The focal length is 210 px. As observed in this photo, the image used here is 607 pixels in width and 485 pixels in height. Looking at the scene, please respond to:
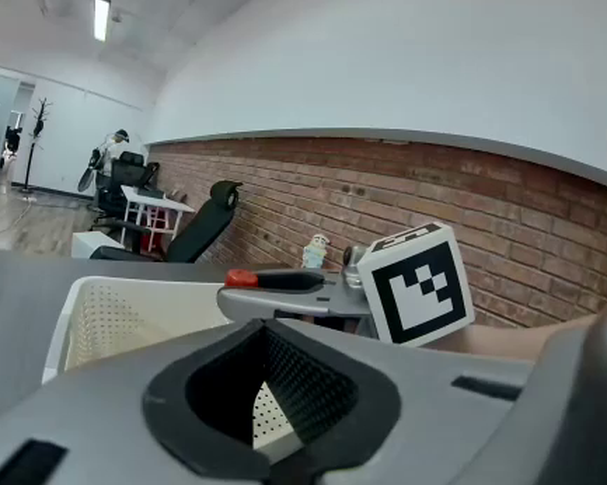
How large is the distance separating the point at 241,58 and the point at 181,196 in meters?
1.464

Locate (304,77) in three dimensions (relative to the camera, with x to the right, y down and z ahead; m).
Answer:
(0.041, -0.857, 0.931)

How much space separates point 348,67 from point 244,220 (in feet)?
3.436

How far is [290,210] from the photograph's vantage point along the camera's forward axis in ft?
3.683

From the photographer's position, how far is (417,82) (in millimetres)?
630

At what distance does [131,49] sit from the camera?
7.284 ft

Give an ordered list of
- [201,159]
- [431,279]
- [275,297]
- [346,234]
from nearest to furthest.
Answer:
1. [431,279]
2. [275,297]
3. [346,234]
4. [201,159]

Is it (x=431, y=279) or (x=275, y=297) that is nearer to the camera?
(x=431, y=279)

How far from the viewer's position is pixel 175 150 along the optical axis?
232.1 centimetres

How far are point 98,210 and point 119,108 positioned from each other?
220.4 cm

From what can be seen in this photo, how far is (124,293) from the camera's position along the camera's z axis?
236 mm

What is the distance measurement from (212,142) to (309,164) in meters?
1.199

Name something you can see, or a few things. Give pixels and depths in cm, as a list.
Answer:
- box (111, 316): 22.7 cm

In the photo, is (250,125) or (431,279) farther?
(250,125)

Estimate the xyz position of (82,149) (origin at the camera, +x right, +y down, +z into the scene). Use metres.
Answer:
(-4.192, -1.720, 2.457)

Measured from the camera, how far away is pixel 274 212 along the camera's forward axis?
3.916 feet

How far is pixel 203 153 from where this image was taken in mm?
1786

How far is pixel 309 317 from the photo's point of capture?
6.45 inches
